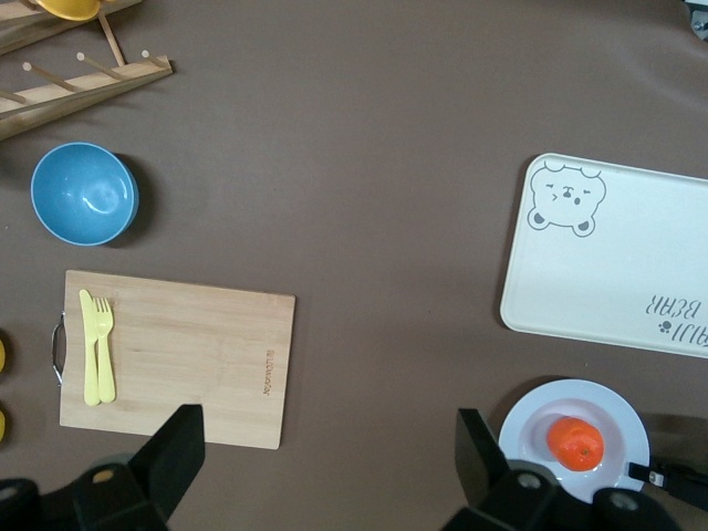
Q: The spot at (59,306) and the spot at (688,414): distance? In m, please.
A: Around 0.99 metres.
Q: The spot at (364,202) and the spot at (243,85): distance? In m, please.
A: Around 0.24 metres.
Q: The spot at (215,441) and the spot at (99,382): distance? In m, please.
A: Around 0.19 metres.
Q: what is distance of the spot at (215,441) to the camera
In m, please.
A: About 0.65 metres from the camera.
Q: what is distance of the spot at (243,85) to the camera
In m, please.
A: Approximately 0.60 metres.
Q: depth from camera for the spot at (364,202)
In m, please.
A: Close to 0.62 metres.
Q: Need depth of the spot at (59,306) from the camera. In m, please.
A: It's 0.63 metres away.
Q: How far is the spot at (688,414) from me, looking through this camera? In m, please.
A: 0.68 metres, roughly.
